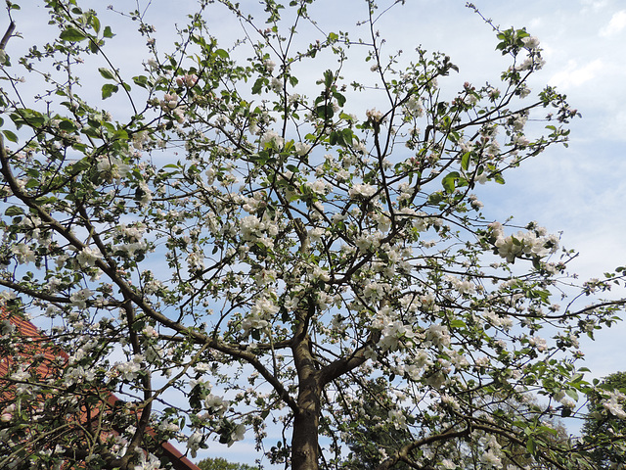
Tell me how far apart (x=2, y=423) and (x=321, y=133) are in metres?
2.96

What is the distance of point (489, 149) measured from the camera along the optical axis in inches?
124

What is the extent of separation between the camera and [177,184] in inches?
151

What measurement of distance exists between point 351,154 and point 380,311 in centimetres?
153

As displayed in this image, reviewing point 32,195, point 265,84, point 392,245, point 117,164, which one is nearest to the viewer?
point 117,164

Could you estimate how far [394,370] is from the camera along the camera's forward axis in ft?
8.89

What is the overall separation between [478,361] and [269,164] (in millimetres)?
2202

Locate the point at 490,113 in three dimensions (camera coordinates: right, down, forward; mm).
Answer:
(1531, -1050, 3184)

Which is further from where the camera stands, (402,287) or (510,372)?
(402,287)

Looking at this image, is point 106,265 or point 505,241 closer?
point 505,241

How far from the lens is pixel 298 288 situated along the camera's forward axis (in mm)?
2572

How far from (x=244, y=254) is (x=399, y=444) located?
8.08 feet

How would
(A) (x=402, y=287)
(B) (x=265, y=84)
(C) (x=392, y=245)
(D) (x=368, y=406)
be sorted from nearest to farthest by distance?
(B) (x=265, y=84) < (C) (x=392, y=245) < (A) (x=402, y=287) < (D) (x=368, y=406)

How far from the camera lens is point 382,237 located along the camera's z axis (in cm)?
293

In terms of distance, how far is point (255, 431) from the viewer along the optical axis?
13.3 feet

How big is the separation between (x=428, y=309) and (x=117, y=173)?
2.23m

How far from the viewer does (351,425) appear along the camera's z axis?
4.14m

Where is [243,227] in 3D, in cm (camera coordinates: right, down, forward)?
(-44, -5, 230)

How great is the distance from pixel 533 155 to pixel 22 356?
503 cm

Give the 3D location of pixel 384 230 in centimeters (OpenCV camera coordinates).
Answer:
(53, -3, 274)

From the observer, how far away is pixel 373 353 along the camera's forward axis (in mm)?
2467

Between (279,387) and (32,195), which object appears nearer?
(32,195)

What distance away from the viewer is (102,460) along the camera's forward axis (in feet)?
8.05
